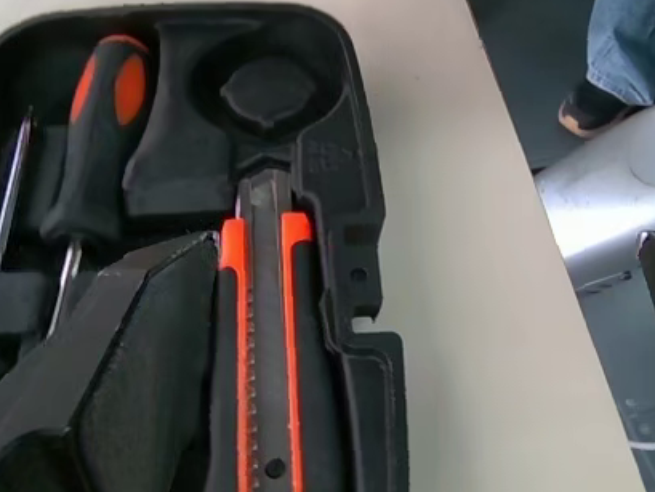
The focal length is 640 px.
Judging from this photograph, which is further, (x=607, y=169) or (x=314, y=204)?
(x=607, y=169)

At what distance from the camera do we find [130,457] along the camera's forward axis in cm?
7.2

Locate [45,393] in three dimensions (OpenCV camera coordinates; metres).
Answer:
(-0.027, 0.014, 0.064)

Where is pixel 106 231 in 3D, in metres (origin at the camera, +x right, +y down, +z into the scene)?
(-0.069, -0.005, 0.205)

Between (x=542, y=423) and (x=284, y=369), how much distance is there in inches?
3.11

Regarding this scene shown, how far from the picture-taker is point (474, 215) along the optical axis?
0.735ft

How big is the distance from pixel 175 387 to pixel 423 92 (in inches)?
7.72

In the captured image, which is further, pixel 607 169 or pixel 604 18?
pixel 604 18

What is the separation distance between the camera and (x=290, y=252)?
19.4 centimetres

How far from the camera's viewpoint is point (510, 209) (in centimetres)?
22.5

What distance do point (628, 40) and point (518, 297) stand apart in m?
0.94

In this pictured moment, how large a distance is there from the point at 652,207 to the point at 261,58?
263 millimetres

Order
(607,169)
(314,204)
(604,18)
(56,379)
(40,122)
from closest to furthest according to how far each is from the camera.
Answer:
(56,379) < (314,204) < (40,122) < (607,169) < (604,18)

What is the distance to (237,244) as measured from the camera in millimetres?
198

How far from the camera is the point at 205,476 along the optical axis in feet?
0.57

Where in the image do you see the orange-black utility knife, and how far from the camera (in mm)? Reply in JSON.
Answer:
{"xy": [268, 379], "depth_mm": 176}

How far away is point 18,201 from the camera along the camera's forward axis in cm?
21.6

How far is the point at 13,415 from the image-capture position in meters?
0.06
